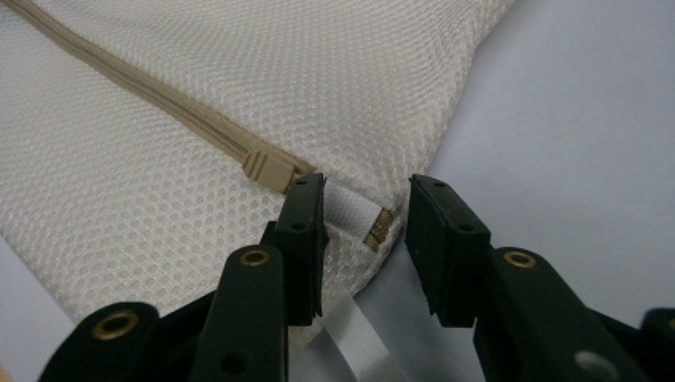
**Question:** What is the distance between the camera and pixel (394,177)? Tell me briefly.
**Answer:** Looks like 112 mm.

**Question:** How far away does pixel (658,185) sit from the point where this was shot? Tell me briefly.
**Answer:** Roughly 111 mm.

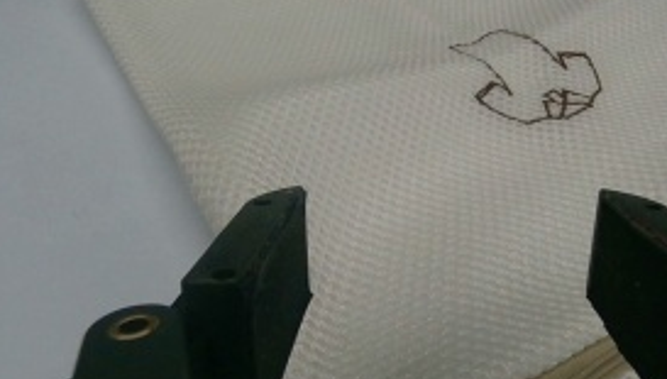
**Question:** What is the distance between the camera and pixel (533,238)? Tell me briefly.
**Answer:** Looks like 163 mm.

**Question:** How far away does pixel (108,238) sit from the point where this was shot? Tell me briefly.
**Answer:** Roughly 179 mm.

